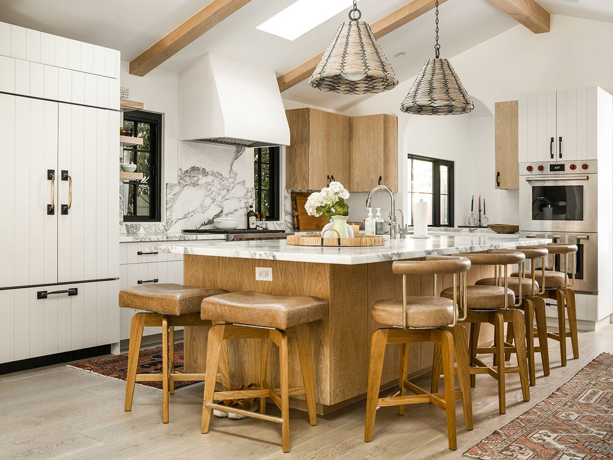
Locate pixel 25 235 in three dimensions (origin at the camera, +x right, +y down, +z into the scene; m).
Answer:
(-1.84, 0.04, 3.97)

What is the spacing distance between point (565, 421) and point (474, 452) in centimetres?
69

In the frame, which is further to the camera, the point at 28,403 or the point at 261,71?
the point at 261,71

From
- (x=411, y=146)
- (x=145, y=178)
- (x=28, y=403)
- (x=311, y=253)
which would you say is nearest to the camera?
(x=311, y=253)

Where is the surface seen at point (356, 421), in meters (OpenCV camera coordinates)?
(0.25, 0.94, 3.03)

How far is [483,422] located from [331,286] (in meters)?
1.01

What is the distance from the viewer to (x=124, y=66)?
5390 mm

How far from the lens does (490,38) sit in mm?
6732

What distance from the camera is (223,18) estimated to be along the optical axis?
4.89 meters

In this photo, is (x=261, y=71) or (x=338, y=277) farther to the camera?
(x=261, y=71)

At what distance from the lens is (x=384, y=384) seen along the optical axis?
346 centimetres

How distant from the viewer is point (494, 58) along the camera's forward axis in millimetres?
6698

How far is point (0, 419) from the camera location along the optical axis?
9.94ft

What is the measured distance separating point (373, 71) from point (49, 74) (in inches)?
88.7

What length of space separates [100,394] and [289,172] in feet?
13.0

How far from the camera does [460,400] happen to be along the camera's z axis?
348 cm

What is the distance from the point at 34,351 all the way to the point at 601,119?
5.15 meters

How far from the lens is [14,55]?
12.7ft

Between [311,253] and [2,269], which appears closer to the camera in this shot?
[311,253]

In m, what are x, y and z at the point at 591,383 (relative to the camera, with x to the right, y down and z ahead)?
(1.74, 0.93, 3.78)

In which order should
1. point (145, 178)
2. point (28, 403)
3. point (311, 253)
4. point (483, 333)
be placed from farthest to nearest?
point (145, 178) > point (483, 333) > point (28, 403) > point (311, 253)

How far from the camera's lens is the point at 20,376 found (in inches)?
153

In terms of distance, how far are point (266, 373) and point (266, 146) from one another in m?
3.73
